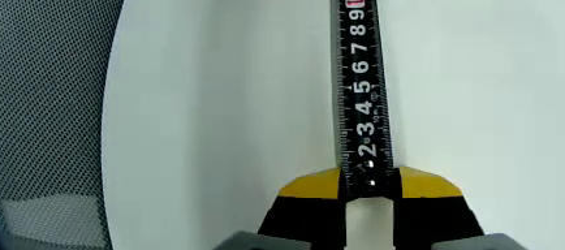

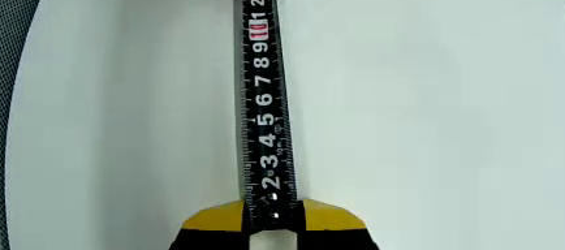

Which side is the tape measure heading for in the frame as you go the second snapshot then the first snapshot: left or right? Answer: right
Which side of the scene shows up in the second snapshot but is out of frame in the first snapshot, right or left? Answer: right
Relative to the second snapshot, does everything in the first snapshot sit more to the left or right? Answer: right
